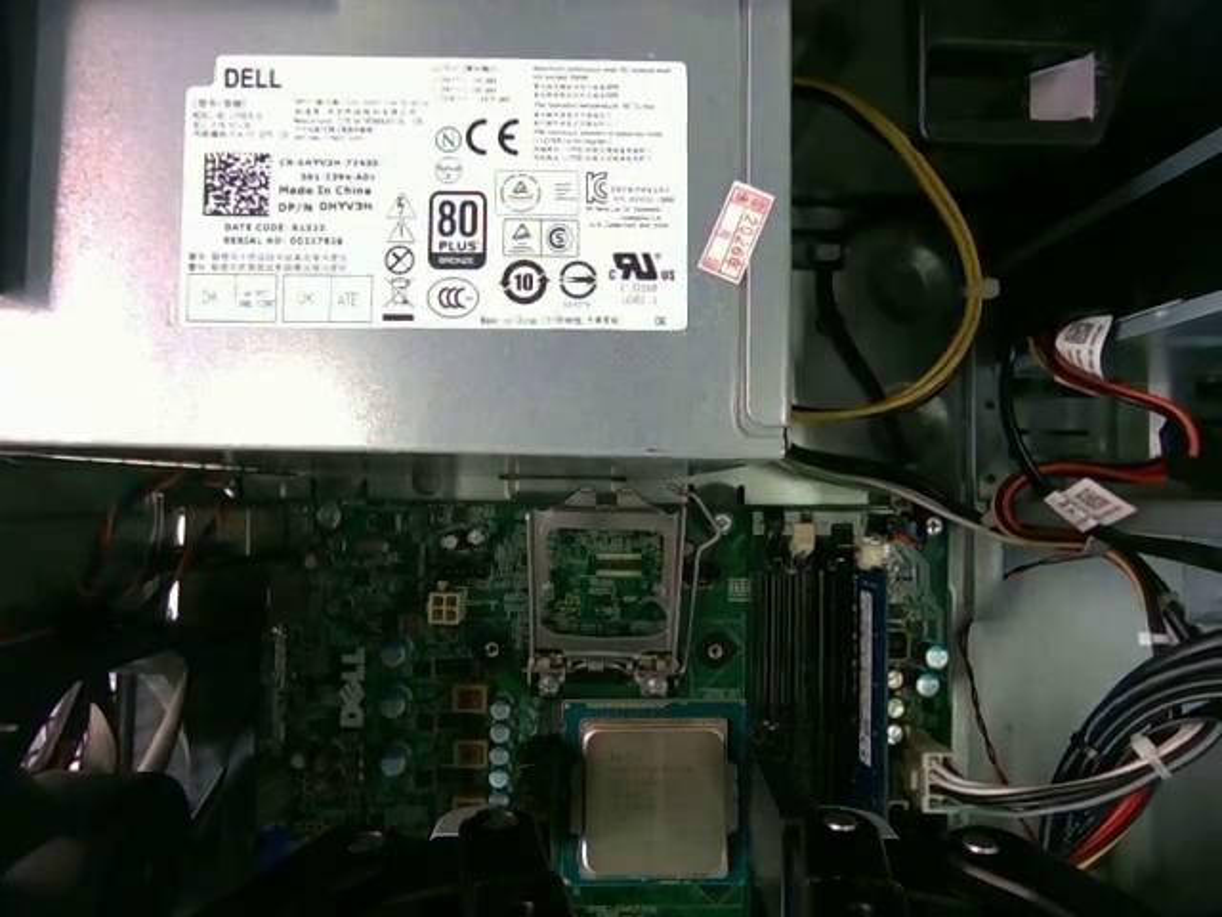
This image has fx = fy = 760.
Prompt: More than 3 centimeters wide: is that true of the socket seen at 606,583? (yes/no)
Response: yes

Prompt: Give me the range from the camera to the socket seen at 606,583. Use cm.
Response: 25.6 centimeters

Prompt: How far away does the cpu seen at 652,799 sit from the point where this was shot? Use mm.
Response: 151 millimeters

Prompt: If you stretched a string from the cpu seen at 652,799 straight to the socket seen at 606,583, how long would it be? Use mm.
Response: 109 millimeters

